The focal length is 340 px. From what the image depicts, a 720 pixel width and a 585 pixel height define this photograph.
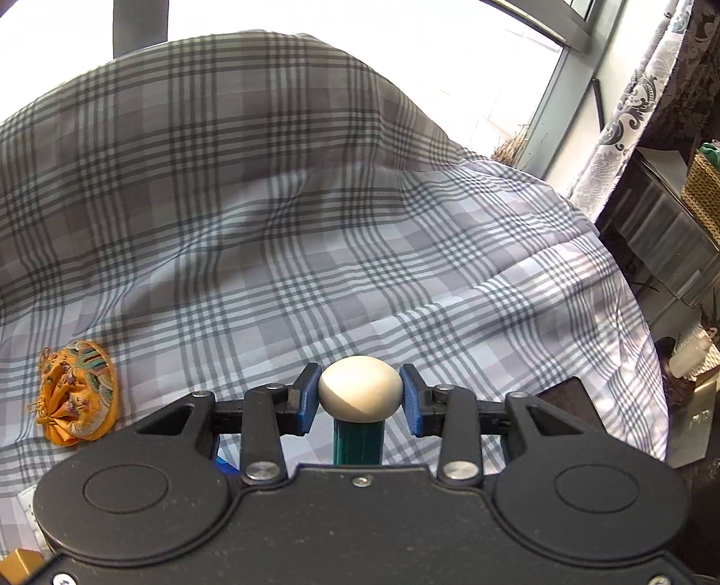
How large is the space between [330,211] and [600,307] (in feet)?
1.26

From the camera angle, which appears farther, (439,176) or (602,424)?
(439,176)

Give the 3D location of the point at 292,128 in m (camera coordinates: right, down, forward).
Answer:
(-0.074, -0.171, 0.313)

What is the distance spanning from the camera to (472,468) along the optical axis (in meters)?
0.06

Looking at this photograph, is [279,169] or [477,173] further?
[477,173]

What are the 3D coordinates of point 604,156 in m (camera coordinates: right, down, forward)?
(0.537, -0.305, 0.562)

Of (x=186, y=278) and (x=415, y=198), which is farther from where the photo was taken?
(x=415, y=198)

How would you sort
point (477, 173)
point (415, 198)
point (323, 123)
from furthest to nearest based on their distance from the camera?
point (477, 173) → point (415, 198) → point (323, 123)

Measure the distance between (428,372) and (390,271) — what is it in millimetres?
125

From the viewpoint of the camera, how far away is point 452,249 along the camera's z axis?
0.39m

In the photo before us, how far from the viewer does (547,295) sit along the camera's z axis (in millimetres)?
345

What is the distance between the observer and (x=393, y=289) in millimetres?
343

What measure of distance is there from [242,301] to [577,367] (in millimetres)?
367

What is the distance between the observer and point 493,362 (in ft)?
1.01

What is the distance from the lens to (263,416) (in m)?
0.08

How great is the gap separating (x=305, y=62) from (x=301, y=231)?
0.19m

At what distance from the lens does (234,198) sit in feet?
1.03

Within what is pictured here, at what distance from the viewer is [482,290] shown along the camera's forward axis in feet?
1.14

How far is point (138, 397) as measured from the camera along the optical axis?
21.8 centimetres

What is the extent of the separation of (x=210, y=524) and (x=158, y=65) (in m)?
0.35

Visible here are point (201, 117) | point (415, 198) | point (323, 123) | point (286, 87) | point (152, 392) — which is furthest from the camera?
point (415, 198)

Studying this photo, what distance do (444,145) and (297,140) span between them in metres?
0.29

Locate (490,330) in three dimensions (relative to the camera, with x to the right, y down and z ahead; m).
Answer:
(0.130, 0.037, 0.326)
